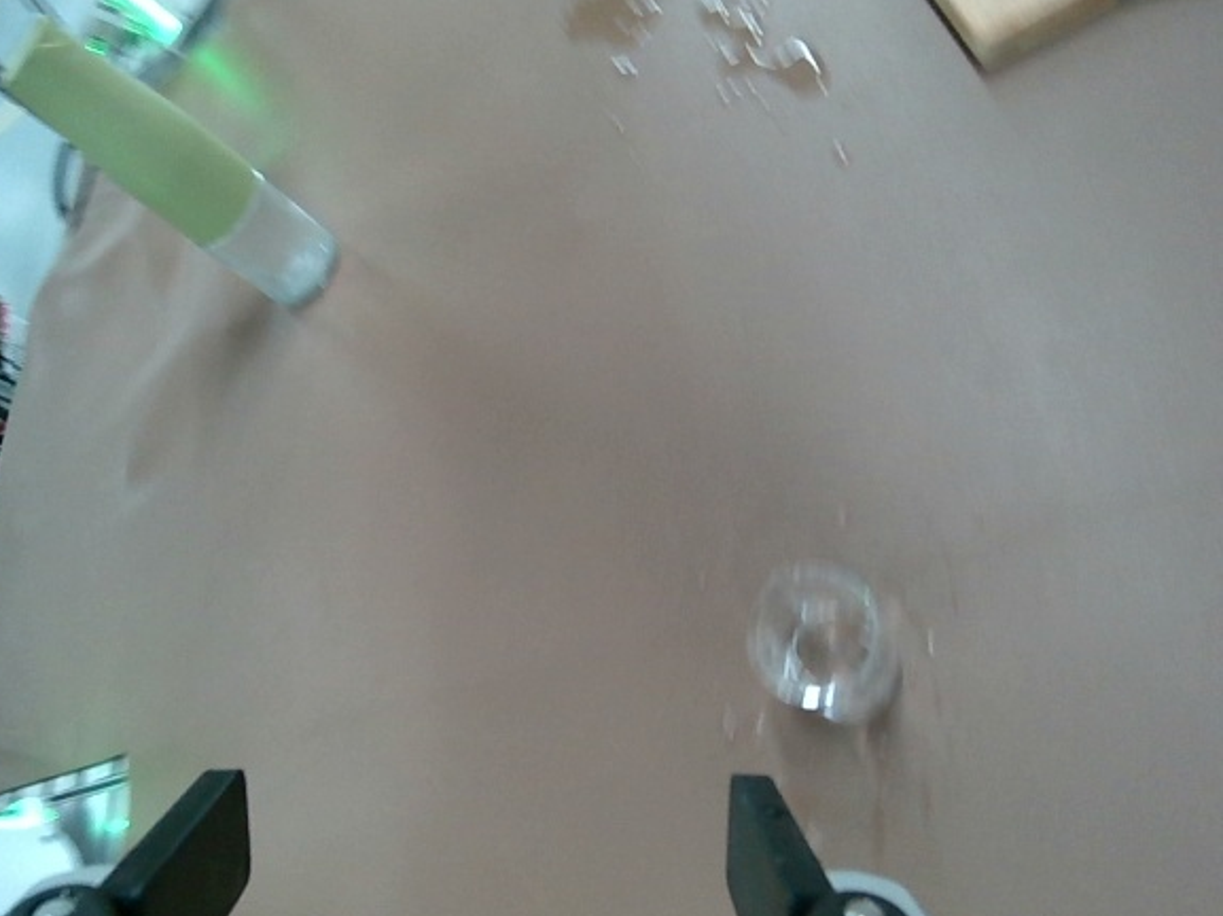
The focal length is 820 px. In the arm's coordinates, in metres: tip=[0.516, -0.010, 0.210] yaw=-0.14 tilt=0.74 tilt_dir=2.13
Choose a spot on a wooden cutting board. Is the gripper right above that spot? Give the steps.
Wooden cutting board: at (999, 18)
Where the gripper would land: (792, 822)
Gap right in the image ~ 0.158 m
Gap up in the image ~ 0.363 m
Image right, in the arm's axes = (cos(yaw), sin(yaw)) = (cos(-0.14), sin(-0.14)) = (0.990, -0.140)
Image up, in the arm's axes = (-sin(yaw), cos(yaw)) = (0.140, 0.990)
Move = gap right * image right + gap up * image up = 0.158 * (0.990, -0.140) + 0.363 * (0.140, 0.990) = (0.207, 0.337) m
Goal = tip + move = (0.516, -0.010) + (0.207, 0.337) = (0.723, 0.327) m
Distance to move = sqrt(0.207**2 + 0.337**2) = 0.395 m
Lined up (within 0.02 m)? 0.395 >= 0.02, so no
